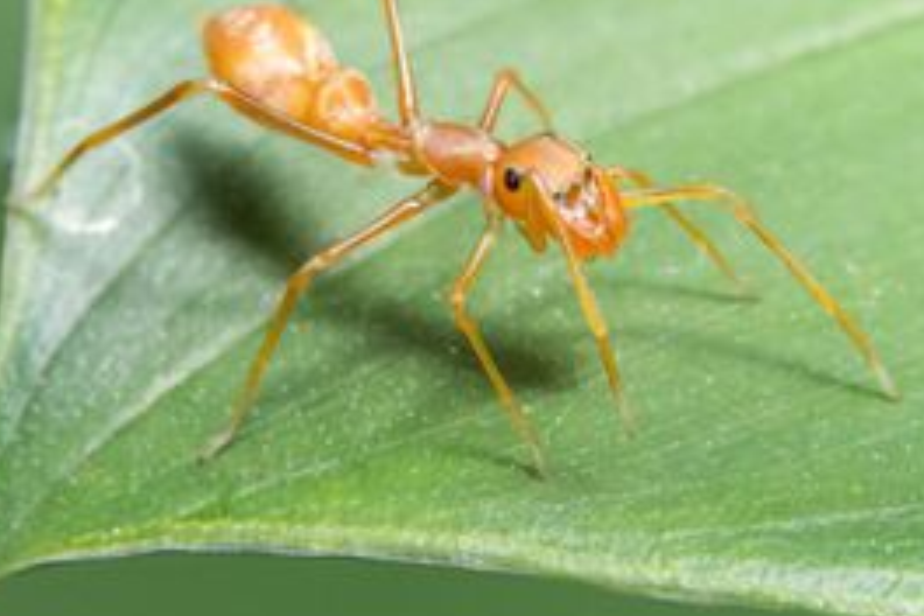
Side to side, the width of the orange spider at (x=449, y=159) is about 0.7 cm.
